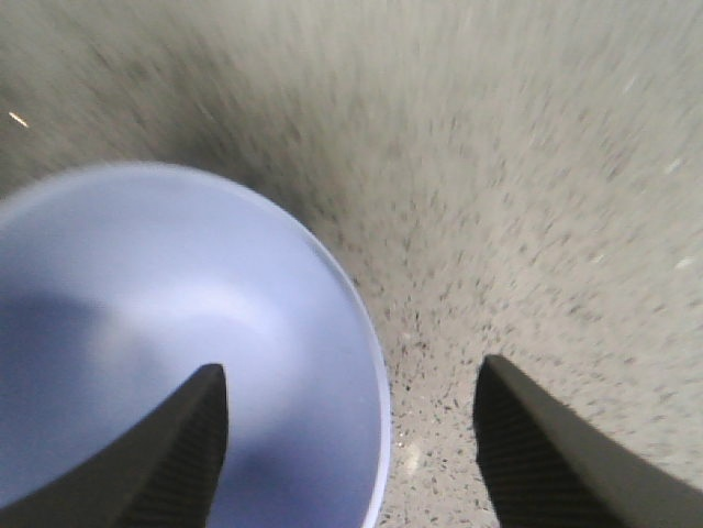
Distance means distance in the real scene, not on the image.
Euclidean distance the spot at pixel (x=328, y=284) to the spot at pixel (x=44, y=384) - 11.5 centimetres
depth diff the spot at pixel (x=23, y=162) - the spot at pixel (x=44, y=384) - 4.6 centimetres
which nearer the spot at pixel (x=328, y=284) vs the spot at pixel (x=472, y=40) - the spot at pixel (x=328, y=284)
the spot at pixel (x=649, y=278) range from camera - 22.5 centimetres
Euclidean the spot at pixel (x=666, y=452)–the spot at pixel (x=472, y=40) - 19.1 centimetres
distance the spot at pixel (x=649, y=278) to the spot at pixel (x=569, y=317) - 3.7 centimetres
